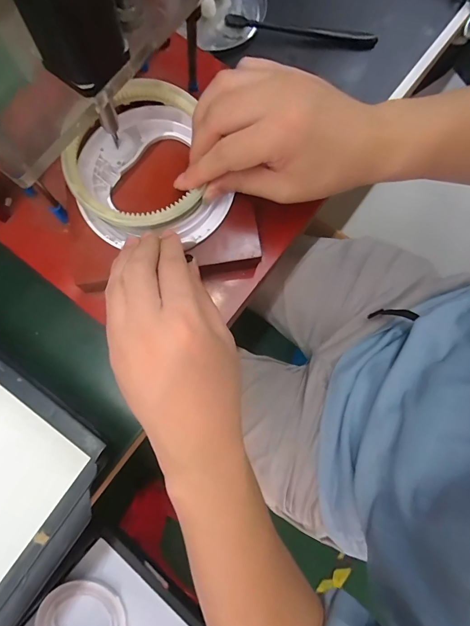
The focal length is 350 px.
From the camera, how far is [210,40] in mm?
423

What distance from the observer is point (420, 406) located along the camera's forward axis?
399mm

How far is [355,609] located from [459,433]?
0.574 feet

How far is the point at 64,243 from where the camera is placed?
300 millimetres

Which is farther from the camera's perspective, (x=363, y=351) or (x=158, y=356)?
(x=363, y=351)

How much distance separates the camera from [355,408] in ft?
1.553

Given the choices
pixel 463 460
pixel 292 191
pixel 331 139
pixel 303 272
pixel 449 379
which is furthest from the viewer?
pixel 303 272

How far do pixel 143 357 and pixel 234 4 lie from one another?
1.528 feet

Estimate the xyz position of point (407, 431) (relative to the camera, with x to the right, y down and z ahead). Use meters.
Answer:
(0.178, 0.126, 0.398)

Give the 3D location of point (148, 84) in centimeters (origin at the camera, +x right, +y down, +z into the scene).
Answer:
(-7.3, -18.7, 28.4)

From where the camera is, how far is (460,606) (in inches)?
9.59

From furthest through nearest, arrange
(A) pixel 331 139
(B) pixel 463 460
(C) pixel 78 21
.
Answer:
1. (B) pixel 463 460
2. (A) pixel 331 139
3. (C) pixel 78 21

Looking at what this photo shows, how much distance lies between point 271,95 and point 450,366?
1.071 ft

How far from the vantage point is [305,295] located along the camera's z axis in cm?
56.8

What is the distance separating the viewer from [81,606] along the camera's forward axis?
50.7 cm

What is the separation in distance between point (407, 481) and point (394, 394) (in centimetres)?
10.2

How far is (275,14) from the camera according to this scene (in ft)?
1.370

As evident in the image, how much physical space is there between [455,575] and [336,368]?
0.864 ft

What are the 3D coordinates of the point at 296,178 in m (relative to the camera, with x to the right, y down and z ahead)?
(0.041, -0.096, 0.261)

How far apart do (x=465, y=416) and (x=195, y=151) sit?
333mm

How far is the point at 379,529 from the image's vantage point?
1.196ft

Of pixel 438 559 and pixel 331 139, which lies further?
pixel 438 559
